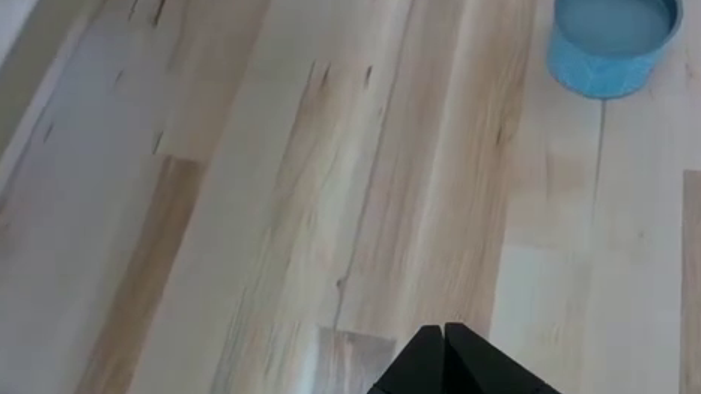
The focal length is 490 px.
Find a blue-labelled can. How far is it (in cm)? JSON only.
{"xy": [616, 21], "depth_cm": 25.7}
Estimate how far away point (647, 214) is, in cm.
24.8
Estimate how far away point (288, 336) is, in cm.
24.9
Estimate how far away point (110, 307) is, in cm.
26.5
